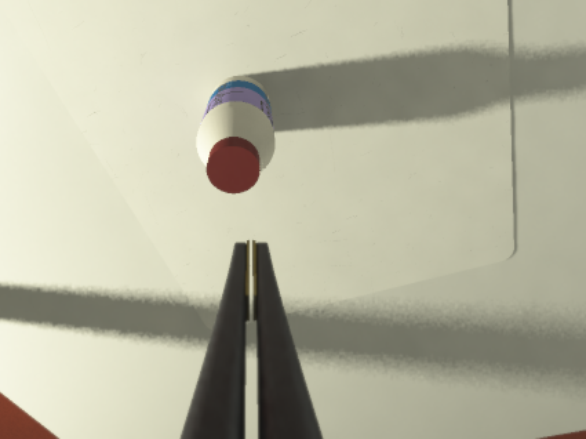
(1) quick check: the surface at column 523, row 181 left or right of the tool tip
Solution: Hmm, right.
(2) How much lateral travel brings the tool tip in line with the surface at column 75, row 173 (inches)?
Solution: 6in left.
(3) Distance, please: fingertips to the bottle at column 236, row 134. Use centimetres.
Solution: approx 9cm
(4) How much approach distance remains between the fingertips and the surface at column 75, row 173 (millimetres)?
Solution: The surface at column 75, row 173: 181mm.
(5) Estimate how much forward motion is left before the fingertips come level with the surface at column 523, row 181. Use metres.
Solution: About 0.18m.
